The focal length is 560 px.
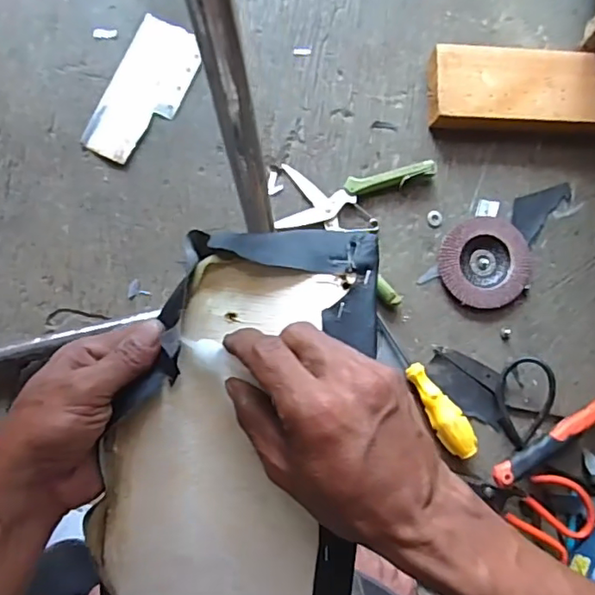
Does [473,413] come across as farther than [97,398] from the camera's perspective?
Yes

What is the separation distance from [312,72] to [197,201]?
187 mm

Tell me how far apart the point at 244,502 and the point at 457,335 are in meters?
0.327

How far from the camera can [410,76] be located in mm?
618

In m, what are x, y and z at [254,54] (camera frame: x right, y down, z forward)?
(-0.044, -0.254, 0.608)

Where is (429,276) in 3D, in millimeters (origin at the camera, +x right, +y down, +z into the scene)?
(142, -22, 592)

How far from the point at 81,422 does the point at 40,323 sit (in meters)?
0.281

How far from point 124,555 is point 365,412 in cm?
21.0

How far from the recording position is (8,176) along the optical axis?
57.5 cm

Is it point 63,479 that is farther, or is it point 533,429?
point 533,429

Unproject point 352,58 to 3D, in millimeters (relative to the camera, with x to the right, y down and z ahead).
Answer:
(60, -256, 615)

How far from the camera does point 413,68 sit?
0.619 meters

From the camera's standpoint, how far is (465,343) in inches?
22.92

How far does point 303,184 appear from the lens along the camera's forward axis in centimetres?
59.2

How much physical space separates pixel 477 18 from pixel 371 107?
16.0 centimetres

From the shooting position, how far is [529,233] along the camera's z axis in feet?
1.974

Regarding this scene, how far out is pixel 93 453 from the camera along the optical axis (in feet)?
1.112

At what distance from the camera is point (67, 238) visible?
57.1 cm

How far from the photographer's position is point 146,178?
58.2cm

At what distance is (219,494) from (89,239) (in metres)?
0.332
